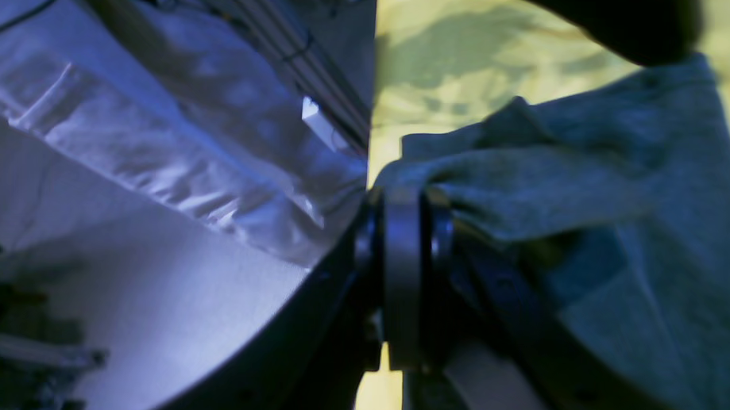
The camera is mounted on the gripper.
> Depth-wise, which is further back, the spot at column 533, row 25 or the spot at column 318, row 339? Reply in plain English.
The spot at column 533, row 25 is farther.
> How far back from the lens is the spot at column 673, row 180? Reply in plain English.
214 mm.
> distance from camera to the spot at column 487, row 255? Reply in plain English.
Its depth is about 88 mm.
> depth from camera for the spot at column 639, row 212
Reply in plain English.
Looks like 211 mm.
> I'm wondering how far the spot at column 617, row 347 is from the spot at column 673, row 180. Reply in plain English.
Looks like 95 mm.
